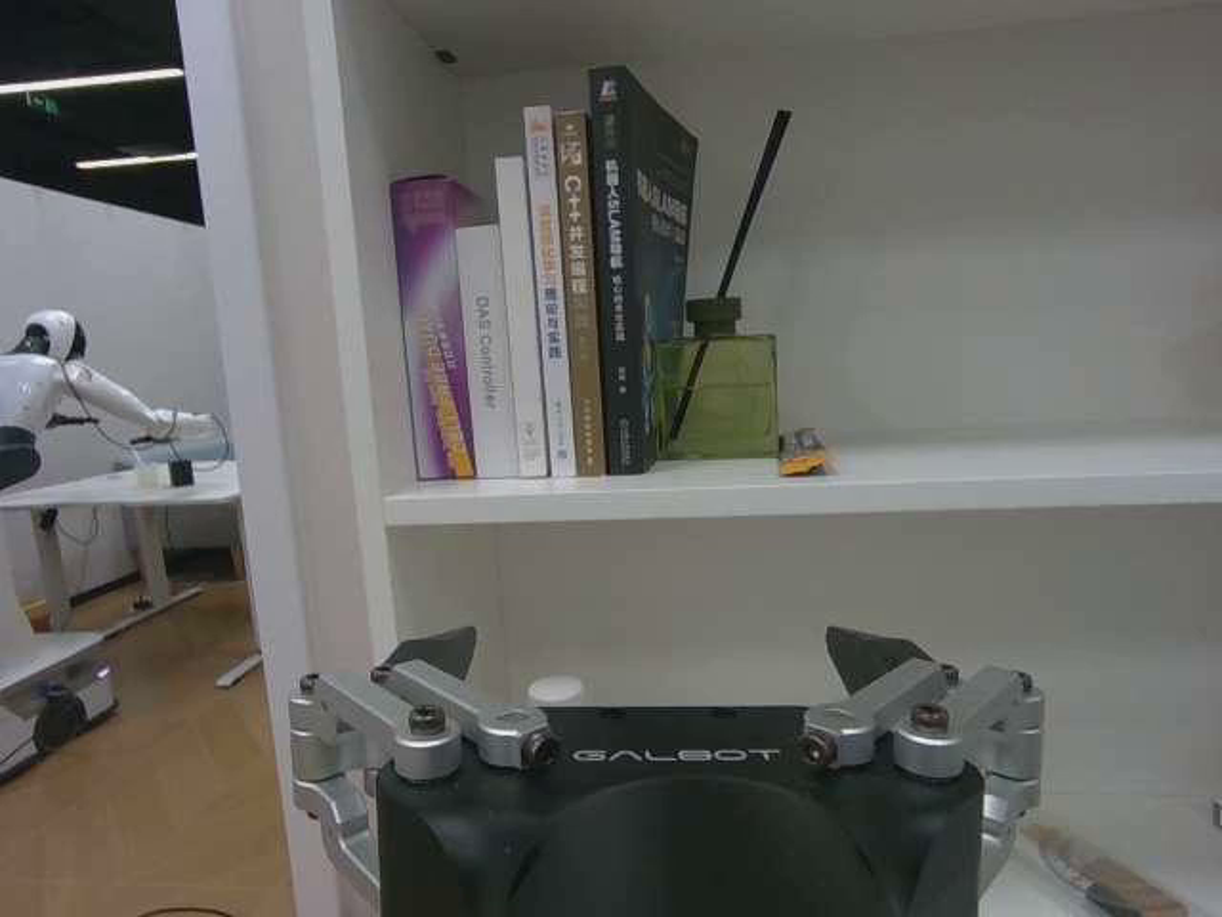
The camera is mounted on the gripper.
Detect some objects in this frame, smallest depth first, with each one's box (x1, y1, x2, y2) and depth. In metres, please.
1. brown book: [556, 111, 607, 476]; 0.471 m
2. white book: [523, 105, 577, 478]; 0.473 m
3. white book: [456, 225, 519, 478]; 0.496 m
4. purple book: [391, 176, 477, 480]; 0.498 m
5. black book: [590, 67, 697, 474]; 0.503 m
6. white book: [495, 157, 548, 478]; 0.509 m
7. black diffuser stick: [670, 109, 792, 439]; 0.535 m
8. green glass diffuser bottle: [655, 111, 790, 458]; 0.546 m
9. white table: [0, 462, 262, 688]; 2.946 m

